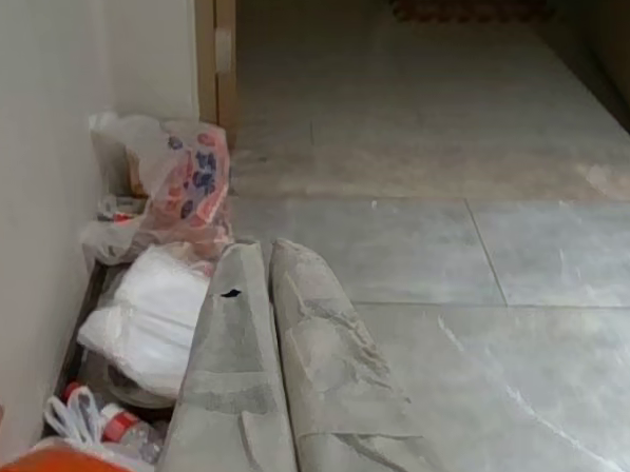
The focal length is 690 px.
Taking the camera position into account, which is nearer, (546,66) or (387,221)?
(387,221)

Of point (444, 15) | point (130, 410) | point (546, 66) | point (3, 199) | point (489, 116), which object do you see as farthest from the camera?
point (444, 15)

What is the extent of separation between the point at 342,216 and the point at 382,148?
1.107 ft

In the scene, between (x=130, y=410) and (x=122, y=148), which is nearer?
(x=130, y=410)

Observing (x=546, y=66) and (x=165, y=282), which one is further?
(x=546, y=66)

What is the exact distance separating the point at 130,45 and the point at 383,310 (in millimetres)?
713

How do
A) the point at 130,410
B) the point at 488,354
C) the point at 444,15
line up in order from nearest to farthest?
1. the point at 130,410
2. the point at 488,354
3. the point at 444,15

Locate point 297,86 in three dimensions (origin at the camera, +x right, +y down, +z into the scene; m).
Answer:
(-0.061, -0.438, 2.099)

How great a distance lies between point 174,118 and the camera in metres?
1.455

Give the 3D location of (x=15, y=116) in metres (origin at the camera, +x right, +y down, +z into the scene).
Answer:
(-0.375, -0.151, 0.831)

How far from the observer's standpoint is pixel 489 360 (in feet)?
3.972

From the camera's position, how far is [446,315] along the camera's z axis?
1.296 metres

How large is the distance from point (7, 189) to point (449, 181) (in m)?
1.115

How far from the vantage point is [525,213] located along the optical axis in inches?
62.72

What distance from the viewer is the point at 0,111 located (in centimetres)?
78.1

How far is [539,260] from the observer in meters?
1.456

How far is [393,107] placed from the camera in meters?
2.000

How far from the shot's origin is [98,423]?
0.947 m

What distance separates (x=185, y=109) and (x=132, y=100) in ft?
0.367

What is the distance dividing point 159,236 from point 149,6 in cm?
44.4

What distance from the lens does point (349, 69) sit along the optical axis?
2.218 meters

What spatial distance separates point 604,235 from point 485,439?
655 mm

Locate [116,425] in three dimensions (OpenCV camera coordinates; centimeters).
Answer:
(-28.7, 27.5, 95.3)
